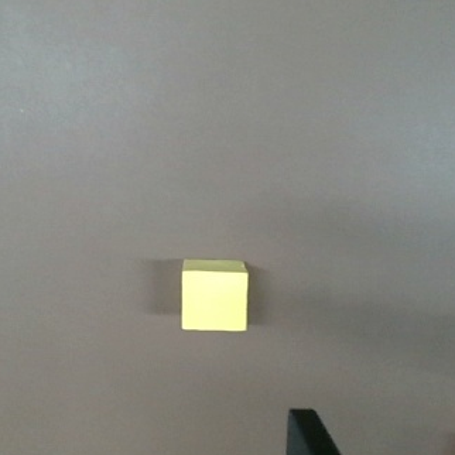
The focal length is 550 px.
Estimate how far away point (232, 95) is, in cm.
56.0
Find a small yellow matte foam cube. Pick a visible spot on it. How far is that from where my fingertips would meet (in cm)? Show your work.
Where the fingertips would meet: at (126, 437), depth ≈ 16.4 cm
Small yellow matte foam cube: at (215, 284), depth ≈ 53.1 cm
Forward = object depth - fingertip depth = 53.1 - 16.4 = 36.7 cm
Right of the fingertips ≈ 6.3 cm
Down from the fingertips ≈ -1.0 cm
Straight-line distance = sqrt(forward^2 + right^2 + down^2) = sqrt(36.7^2 + 6.3^2 + (-1.0)^2) = 37.3 cm
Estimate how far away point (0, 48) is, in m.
0.563
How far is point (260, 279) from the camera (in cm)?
58.9
